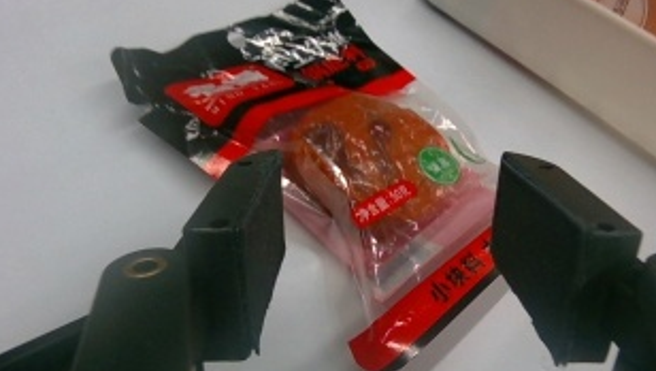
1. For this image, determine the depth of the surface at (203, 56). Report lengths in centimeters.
19.7
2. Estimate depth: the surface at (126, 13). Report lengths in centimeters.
23.0
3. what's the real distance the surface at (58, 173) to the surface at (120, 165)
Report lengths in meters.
0.020
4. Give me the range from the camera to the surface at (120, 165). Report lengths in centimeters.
17.4
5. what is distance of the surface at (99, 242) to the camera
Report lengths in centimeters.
15.3
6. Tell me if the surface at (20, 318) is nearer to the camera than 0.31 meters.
Yes
